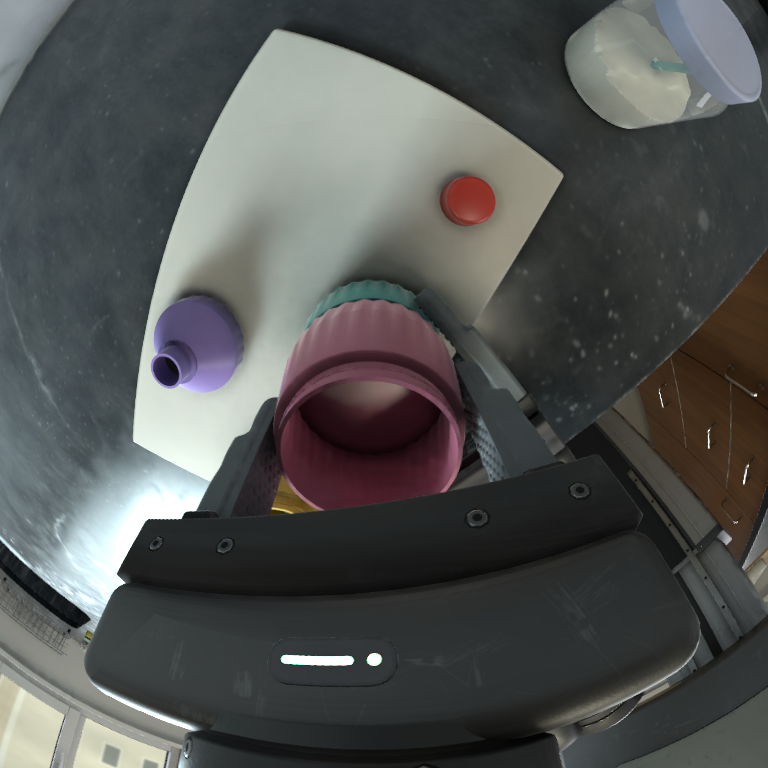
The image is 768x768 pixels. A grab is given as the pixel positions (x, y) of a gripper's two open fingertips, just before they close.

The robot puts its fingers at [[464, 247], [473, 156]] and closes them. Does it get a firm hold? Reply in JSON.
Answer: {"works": true}

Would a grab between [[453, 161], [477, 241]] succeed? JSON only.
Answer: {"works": true}

